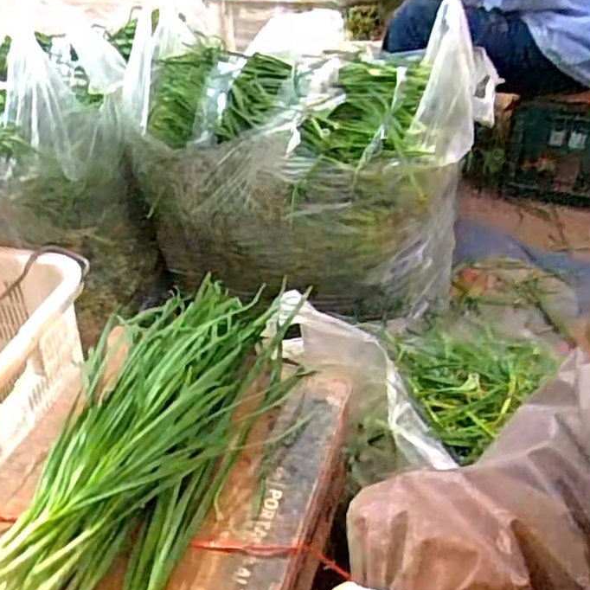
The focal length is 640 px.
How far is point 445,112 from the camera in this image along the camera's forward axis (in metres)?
0.954

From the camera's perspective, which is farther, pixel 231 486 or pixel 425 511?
pixel 231 486

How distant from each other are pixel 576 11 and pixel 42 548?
5.458 ft

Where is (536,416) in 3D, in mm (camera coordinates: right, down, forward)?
(149, 75, 405)

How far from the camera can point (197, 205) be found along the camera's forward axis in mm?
1061

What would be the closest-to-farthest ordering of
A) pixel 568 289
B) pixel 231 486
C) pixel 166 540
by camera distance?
pixel 166 540
pixel 231 486
pixel 568 289

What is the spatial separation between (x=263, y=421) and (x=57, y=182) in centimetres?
53.4

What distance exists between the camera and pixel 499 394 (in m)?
0.884

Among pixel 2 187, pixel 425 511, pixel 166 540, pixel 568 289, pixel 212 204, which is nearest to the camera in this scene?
pixel 425 511

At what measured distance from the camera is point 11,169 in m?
0.936

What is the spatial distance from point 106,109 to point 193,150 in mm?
152

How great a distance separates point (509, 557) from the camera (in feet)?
0.957

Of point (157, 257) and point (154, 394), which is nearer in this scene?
point (154, 394)

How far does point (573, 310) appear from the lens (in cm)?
145.9

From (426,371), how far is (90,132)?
638 mm

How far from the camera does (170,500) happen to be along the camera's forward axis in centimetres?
58.5

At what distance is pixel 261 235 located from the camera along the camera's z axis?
3.538ft

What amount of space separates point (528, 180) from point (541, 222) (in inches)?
4.98

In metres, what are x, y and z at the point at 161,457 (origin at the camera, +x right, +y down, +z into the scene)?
(-0.123, 0.149, 0.575)

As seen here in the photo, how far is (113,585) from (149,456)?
0.371 feet

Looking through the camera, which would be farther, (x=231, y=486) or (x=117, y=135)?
(x=117, y=135)

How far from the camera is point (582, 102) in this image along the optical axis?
175.5 centimetres

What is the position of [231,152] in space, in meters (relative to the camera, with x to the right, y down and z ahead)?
(-0.105, -0.231, 1.032)
